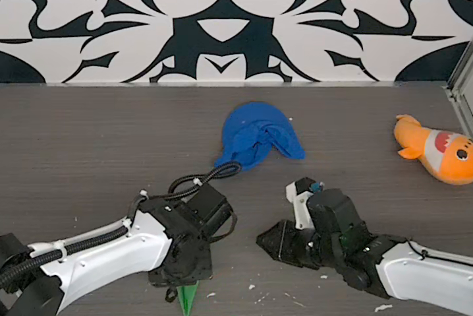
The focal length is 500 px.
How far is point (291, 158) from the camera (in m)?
1.084
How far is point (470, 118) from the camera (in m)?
1.249
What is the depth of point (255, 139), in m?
1.073
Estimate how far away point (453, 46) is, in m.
1.205
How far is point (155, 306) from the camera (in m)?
0.889
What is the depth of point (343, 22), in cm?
116.2
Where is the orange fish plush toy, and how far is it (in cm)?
(454, 158), 99.8 cm
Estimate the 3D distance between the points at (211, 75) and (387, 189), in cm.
49.6
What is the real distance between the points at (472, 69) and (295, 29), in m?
0.450
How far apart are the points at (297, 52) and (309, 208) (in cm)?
58.4
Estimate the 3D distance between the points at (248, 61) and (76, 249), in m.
0.821
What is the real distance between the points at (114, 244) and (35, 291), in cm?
12.0
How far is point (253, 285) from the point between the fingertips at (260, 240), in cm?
8.5
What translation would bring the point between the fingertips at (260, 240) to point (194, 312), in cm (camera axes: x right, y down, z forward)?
-12.0, 11.5, -4.4
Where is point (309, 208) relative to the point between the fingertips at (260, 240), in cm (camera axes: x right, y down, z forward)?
5.3, -8.2, -16.9
